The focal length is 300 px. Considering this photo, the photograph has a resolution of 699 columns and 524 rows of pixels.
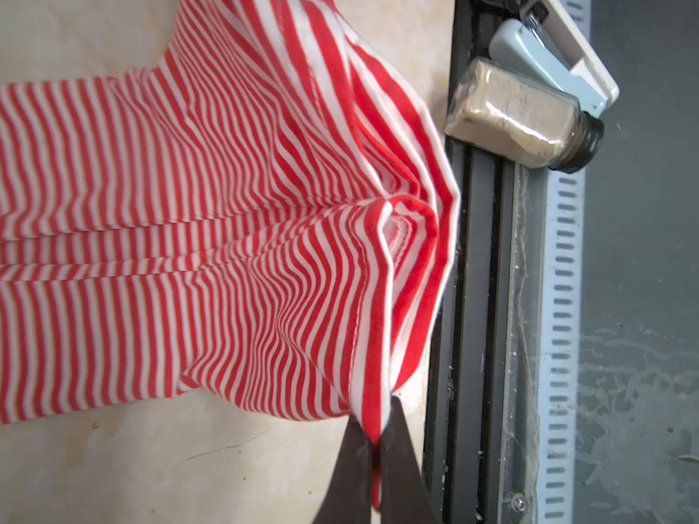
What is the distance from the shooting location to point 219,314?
210mm

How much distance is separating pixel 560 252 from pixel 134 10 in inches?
14.75

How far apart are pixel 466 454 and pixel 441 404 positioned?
44mm

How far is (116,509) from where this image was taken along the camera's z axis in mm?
217

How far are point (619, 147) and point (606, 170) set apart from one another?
0.026m

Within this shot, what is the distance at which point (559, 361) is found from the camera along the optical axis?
0.247 meters

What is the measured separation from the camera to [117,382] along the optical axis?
21.1 centimetres

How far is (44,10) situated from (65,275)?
17.2 centimetres

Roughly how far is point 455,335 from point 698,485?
27.3 cm

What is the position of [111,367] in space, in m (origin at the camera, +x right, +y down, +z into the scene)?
(-0.154, 0.064, 0.210)

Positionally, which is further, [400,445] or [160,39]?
[160,39]

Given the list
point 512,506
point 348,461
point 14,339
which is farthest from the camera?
point 512,506

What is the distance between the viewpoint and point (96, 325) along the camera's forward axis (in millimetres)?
208

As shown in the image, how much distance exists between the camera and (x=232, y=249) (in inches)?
8.11

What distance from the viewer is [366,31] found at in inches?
9.33

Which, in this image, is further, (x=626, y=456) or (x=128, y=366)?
(x=626, y=456)

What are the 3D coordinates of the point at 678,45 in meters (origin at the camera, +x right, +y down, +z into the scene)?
(0.325, -0.200, 0.265)

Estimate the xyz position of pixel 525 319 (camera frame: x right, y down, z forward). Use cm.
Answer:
(14.8, 4.4, 24.4)

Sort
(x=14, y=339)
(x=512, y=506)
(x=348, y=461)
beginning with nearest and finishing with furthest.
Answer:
(x=348, y=461) < (x=14, y=339) < (x=512, y=506)

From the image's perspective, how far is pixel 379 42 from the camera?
23.8 centimetres

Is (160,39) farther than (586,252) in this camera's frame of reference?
No

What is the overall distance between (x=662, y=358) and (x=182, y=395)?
0.405 m

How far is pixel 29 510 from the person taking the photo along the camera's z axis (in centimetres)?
21.3
